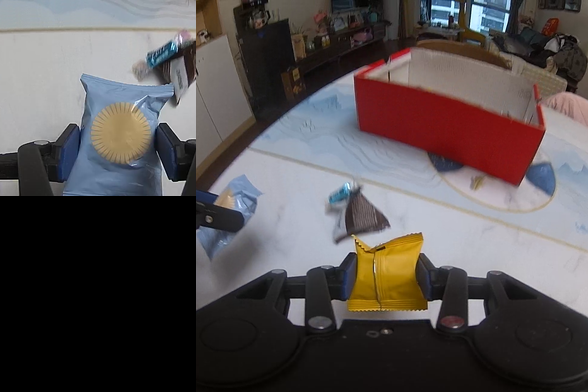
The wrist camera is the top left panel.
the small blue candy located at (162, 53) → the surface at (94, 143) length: 14.7 centimetres.
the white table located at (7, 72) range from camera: 26.8 centimetres.
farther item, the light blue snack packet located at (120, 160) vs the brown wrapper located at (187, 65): The brown wrapper.
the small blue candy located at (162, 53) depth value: 25.9 centimetres.
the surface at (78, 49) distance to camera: 28.8 centimetres.
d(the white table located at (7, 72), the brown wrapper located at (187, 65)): 18.5 centimetres.
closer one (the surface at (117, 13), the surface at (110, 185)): The surface at (110, 185).
